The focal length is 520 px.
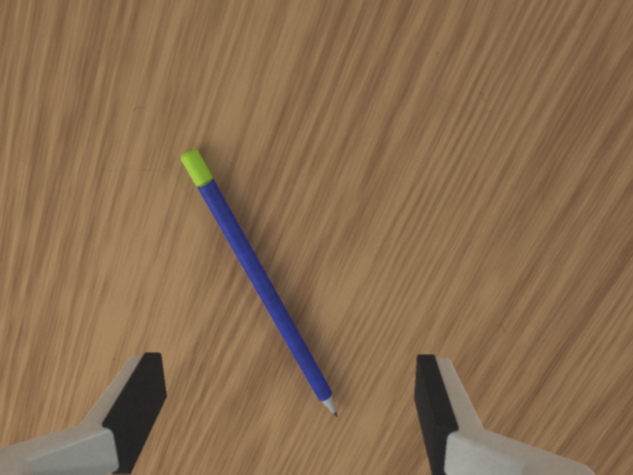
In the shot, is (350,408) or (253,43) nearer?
(253,43)

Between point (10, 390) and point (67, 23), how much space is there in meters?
0.165

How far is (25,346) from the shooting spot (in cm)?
23.1

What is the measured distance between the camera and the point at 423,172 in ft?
0.655

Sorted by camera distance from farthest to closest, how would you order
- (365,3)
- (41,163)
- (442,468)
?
(41,163) → (365,3) → (442,468)

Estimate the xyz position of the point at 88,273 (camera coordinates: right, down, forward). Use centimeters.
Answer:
(-9.5, 1.5, 21.7)

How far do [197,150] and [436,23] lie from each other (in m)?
0.097

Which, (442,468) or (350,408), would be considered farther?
(350,408)

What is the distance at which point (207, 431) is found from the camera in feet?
0.806

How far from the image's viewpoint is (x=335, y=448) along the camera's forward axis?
0.248 meters

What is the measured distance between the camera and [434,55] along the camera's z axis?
0.185 meters

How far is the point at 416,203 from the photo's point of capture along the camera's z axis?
0.670ft

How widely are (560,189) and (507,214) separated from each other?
0.021 meters

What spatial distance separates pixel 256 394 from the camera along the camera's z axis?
0.238 meters

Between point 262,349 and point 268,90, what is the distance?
0.111 meters

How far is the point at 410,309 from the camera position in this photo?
22.1 centimetres

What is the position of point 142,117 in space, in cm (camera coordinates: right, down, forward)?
(-6.5, -4.5, 19.4)

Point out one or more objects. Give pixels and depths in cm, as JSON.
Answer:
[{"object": "pen", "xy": [257, 275], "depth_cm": 20.9}]
